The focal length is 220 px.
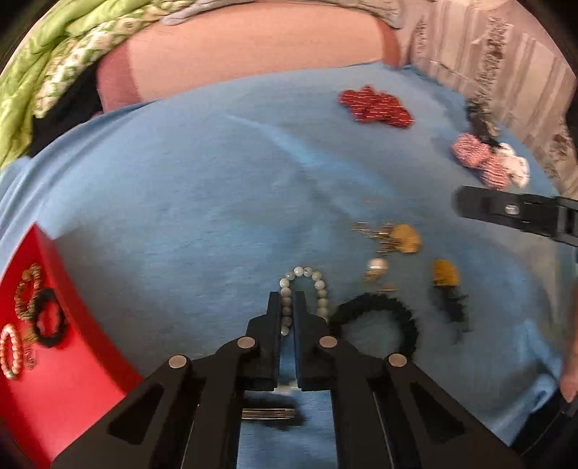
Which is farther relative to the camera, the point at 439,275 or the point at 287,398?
the point at 439,275

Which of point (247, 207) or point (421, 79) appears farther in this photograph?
point (421, 79)

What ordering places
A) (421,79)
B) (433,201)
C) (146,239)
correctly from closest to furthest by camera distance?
1. (146,239)
2. (433,201)
3. (421,79)

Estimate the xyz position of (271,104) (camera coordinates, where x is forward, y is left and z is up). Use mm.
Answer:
(258, 21, 185)

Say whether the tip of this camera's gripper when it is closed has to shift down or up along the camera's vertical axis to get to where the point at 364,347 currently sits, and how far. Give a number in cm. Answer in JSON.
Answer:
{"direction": "down", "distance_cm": 2.5}

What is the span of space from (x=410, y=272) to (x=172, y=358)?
0.147m

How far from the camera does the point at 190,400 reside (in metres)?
0.055

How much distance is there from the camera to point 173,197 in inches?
6.59

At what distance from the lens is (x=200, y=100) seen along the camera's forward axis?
280 millimetres

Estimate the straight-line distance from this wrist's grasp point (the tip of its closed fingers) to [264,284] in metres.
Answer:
0.016

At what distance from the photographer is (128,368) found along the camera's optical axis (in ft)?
0.300

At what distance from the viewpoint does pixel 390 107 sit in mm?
220

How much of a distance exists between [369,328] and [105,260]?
7.80 inches

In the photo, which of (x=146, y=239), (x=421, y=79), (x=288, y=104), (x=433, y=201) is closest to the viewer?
(x=146, y=239)

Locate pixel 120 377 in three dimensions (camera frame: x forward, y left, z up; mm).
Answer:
(76, 89, -73)

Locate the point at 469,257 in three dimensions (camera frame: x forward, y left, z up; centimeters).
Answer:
(14.0, -15.3, -1.4)

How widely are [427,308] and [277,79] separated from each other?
0.413 meters

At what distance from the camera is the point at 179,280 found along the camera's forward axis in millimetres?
130

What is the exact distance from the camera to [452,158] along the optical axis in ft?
0.713

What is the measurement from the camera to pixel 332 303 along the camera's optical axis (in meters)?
0.125

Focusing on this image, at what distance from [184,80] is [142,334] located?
0.457 meters

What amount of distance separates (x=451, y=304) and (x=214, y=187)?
0.668 ft

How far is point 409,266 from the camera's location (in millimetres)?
139

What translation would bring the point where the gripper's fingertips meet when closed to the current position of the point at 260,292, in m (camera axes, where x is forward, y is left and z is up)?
(-0.002, 0.016, 0.005)

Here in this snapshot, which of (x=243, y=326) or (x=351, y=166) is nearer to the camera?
(x=243, y=326)

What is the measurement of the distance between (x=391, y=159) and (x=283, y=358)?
0.207m

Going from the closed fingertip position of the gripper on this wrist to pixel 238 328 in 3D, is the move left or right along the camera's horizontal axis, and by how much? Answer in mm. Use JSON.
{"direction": "left", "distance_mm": 27}
